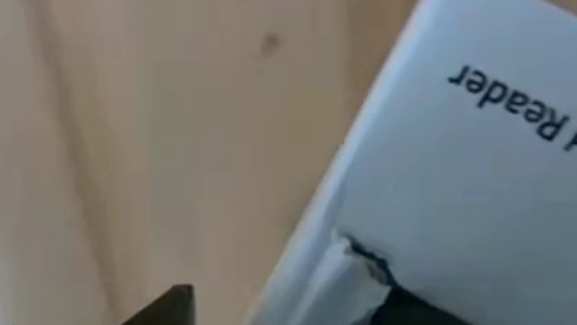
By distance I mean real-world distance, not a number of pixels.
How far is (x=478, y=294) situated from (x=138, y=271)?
0.230ft

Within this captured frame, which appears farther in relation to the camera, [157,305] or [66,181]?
[66,181]

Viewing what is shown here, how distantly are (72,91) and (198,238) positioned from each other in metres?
0.04

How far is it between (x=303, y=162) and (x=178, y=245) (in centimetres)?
3.3

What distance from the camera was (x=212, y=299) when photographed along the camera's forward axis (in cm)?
12.1

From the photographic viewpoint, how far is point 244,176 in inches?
4.39

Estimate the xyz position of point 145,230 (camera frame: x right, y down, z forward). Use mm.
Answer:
(-31, 15, 118)

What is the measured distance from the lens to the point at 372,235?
9.6 centimetres

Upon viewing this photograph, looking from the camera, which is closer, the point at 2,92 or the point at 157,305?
the point at 157,305

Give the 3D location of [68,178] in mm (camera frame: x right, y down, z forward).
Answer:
(-47, 3, 116)

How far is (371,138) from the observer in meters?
0.09

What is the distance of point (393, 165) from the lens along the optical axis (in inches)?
3.66

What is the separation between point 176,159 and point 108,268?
32 millimetres

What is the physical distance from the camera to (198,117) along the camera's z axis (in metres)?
0.11

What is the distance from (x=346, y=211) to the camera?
0.10 meters

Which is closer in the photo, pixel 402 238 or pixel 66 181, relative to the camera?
pixel 402 238

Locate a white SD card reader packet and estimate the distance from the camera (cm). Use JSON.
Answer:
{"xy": [546, 207], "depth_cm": 9.2}

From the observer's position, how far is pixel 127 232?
4.67 inches
